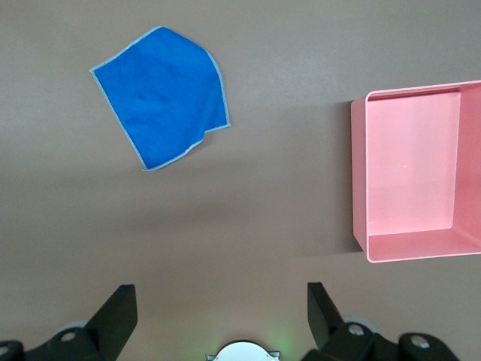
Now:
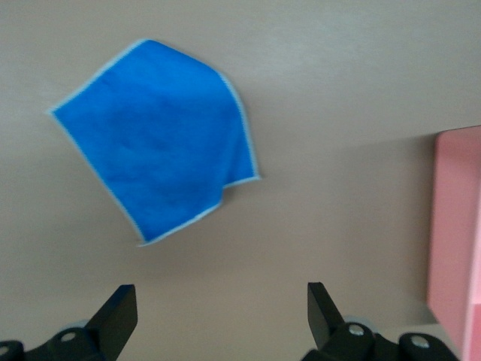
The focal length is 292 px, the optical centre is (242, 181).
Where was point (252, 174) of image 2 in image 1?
[226, 123]
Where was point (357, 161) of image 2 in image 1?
[298, 118]
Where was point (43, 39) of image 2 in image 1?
[95, 23]
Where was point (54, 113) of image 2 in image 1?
[94, 72]
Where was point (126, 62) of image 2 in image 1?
[147, 40]
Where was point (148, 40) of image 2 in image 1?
[162, 27]
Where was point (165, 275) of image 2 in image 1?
[158, 200]
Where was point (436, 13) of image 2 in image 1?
[344, 23]
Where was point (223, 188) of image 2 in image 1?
[205, 132]
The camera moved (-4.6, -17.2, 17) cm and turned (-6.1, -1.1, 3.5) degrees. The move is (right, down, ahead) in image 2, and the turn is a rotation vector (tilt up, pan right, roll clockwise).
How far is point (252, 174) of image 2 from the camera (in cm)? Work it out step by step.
Same point in image 1: (226, 123)
Lens distortion: small
Corrected for the turn = (226, 123) rotated by (6.1, 1.1, -3.5) degrees = (227, 91)
Shift in y = 91 - 174 = -83 px
Pixels from centre = 91 - 181 = -90 px
Depth = (focal length * move down - pixels from centre * move ahead) / shift = (292 * (-17.2) - (-90) * 17) / (-83) = (-5022.4 - (-1530)) / (-83) = -3492.4 / (-83) = 42.1 cm
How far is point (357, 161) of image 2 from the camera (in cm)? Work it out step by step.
Same point in image 1: (298, 118)
Lens distortion: small
Corrected for the turn = (298, 118) rotated by (6.1, 1.1, -3.5) degrees = (301, 81)
Shift in y = 81 - 161 = -80 px
Pixels from centre = 81 - 181 = -100 px
Depth = (focal length * move down - pixels from centre * move ahead) / shift = (292 * (-17.2) - (-100) * 17) / (-80) = (-5022.4 - (-1700)) / (-80) = -3322.4 / (-80) = 41.5 cm
